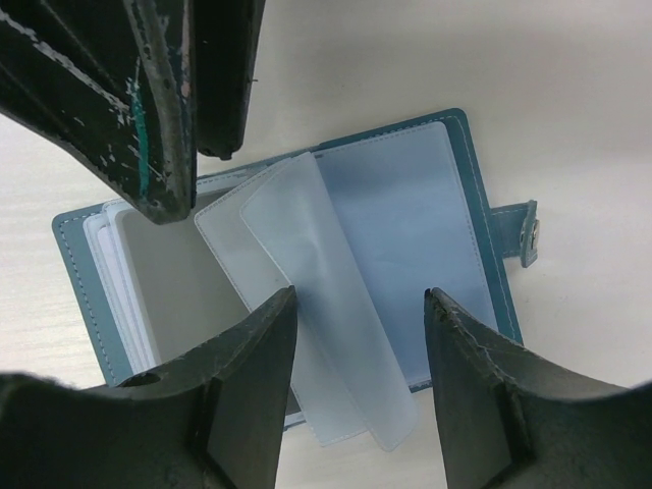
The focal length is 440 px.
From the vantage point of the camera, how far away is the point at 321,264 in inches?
5.79

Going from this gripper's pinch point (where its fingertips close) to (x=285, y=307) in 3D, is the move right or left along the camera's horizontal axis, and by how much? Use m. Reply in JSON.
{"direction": "left", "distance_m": 0.023}

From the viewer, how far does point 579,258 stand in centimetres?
17.6

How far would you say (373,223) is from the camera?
0.171 metres

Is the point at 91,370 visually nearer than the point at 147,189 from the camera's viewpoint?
No

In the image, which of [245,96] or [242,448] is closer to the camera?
[242,448]

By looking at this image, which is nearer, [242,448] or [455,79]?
[242,448]

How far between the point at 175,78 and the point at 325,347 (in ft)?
0.313

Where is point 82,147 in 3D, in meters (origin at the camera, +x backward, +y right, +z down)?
(-0.106, -0.056, -0.022)

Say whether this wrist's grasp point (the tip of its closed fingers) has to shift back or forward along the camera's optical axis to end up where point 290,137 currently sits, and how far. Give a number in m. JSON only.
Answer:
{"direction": "forward", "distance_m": 0.021}

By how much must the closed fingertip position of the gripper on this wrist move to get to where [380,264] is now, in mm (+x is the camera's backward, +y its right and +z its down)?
(-23, 10, -10)

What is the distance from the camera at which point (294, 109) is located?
16.9 cm

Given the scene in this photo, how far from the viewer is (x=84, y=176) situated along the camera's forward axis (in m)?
0.170

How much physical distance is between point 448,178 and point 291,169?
0.063m

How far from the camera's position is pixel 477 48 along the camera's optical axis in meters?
0.169

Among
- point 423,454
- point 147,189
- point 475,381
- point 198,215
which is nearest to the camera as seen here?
point 475,381

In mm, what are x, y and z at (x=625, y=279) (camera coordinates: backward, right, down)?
(-177, 128, 15)

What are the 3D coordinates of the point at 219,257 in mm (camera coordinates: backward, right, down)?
(-158, -37, 5)

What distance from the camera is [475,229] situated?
0.566ft

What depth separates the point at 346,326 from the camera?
148 millimetres

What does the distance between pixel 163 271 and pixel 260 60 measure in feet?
0.282

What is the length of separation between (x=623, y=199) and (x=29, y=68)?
0.202 metres

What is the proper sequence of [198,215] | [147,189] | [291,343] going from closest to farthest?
[147,189] → [291,343] → [198,215]

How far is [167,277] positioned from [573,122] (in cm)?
17.0

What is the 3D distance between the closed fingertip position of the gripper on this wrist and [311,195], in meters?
0.038

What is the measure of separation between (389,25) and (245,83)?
0.080 meters

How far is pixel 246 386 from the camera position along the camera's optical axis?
0.084 m
